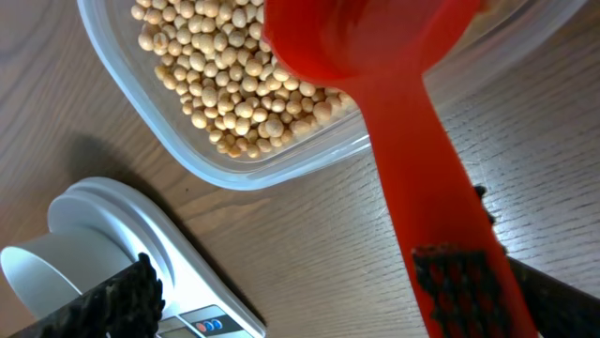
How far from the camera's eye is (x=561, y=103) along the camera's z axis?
135 mm

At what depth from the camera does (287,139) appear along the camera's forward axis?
5.01 inches

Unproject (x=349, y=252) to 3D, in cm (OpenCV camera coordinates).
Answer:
(3.7, 6.0, 21.7)

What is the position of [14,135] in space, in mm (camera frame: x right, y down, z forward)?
(-296, -33, 316)

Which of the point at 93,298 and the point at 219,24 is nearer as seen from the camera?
the point at 93,298

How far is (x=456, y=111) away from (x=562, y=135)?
4.7 cm

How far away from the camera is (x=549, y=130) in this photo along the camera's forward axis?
141 mm

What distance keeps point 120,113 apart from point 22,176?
0.214 metres

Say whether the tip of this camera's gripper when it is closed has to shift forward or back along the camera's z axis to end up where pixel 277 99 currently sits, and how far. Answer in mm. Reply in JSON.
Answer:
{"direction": "forward", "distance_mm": 33}

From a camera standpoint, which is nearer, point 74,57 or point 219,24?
point 219,24

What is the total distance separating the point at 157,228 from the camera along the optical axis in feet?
0.834

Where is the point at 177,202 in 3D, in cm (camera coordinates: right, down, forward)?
(-10.3, 3.0, 26.2)

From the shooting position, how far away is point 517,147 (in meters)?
0.149

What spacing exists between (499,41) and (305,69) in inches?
2.20

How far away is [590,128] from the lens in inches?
5.31

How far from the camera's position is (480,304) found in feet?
0.207

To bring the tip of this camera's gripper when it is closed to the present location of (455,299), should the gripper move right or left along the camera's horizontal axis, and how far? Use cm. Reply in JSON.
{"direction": "right", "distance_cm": 3.4}

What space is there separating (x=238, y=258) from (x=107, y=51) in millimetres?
192

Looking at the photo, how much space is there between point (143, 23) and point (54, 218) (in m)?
0.239

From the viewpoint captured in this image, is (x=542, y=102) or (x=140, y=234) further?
(x=140, y=234)

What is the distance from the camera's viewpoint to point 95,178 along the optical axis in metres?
0.270

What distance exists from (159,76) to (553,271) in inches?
8.97

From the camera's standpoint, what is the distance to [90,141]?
271 millimetres

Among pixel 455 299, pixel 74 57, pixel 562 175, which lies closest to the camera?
pixel 455 299

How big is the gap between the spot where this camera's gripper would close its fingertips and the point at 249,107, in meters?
0.072

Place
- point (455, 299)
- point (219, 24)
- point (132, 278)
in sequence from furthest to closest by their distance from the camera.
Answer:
point (219, 24), point (132, 278), point (455, 299)

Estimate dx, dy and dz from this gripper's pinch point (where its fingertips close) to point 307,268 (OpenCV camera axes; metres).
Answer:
(0.009, 0.044, 0.145)
